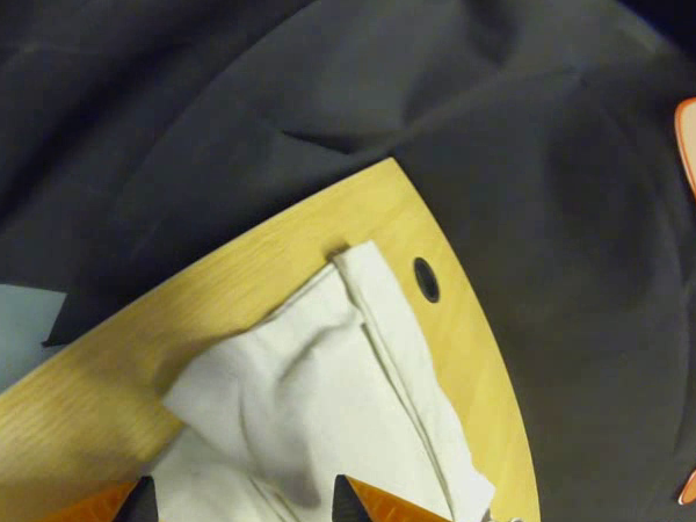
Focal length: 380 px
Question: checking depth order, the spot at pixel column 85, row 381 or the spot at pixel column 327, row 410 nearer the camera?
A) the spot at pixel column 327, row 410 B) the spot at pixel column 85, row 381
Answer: B

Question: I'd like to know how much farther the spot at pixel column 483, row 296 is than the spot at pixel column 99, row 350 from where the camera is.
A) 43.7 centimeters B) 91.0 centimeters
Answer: A

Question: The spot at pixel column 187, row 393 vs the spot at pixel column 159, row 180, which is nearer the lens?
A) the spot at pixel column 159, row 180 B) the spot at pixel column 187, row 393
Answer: B

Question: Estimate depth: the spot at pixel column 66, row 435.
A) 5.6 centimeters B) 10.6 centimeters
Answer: B

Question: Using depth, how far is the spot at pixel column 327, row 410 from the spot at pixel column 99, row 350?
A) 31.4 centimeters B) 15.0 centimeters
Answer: B

